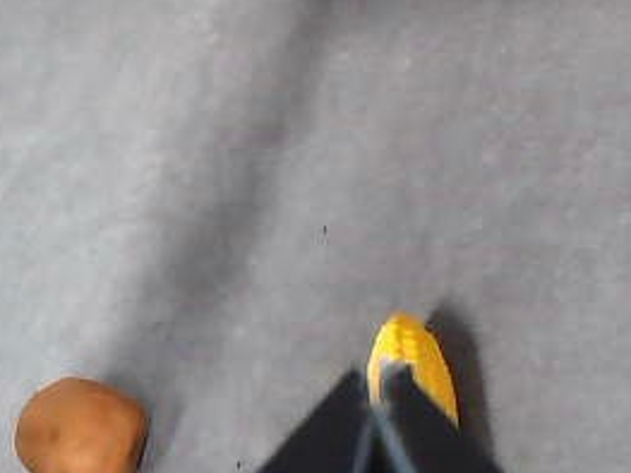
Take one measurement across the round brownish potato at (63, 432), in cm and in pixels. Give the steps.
True span: about 7.0 cm
Edges: (21, 418), (139, 458)
Apparent span = sqrt((139 - 21)^2 + (458 - 418)^2) = 125 px
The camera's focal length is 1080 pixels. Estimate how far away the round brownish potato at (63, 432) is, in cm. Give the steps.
Depth = focal length * true span / apparent span = 1080 * 7.0 / 125 = 60.5 cm
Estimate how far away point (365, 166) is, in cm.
60.8
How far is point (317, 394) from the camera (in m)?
0.564
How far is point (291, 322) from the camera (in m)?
0.598
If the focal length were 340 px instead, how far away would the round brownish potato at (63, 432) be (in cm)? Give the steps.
Depth = focal length * true span / apparent span = 340 * 7.0 / 125 = 19.0 cm
